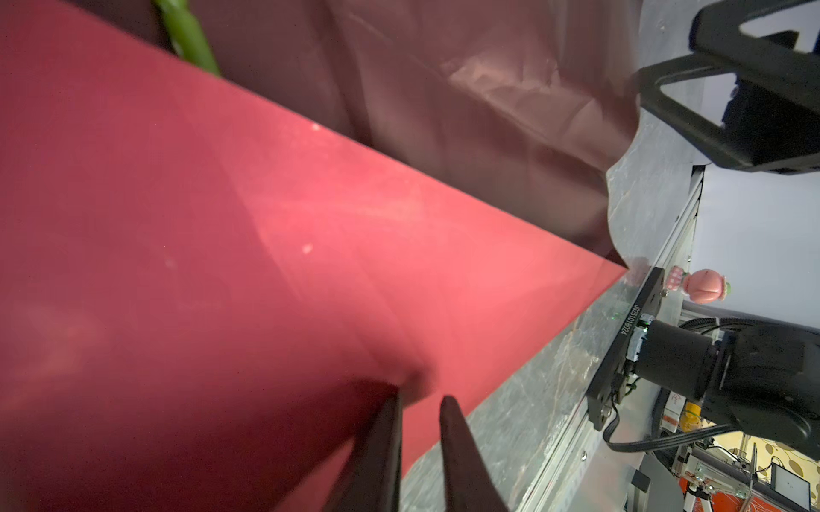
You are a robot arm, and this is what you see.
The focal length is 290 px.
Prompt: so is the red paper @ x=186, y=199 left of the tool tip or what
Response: Yes

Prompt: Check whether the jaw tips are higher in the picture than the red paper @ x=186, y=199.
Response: No

